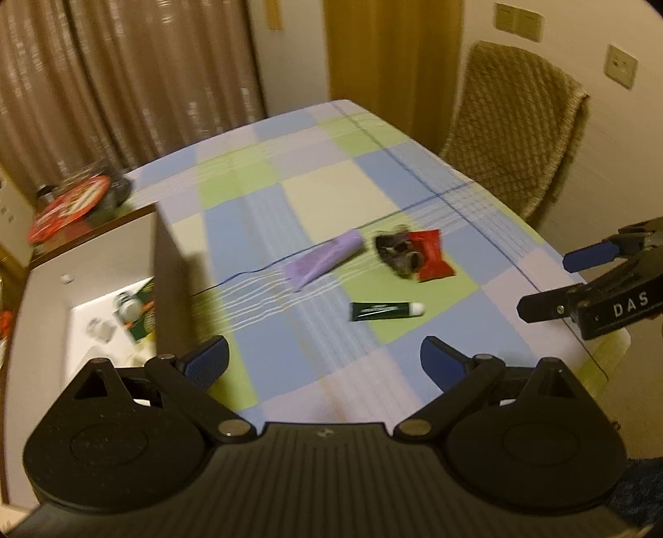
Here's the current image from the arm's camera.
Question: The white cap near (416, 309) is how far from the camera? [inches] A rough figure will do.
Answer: 13

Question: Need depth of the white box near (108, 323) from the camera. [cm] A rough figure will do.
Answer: 34

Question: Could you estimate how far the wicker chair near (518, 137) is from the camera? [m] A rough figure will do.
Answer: 0.71

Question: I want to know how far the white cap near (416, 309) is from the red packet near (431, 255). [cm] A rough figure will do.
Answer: 7

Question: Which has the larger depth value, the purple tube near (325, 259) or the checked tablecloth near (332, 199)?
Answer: checked tablecloth

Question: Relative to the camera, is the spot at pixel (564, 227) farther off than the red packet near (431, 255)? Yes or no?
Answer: yes

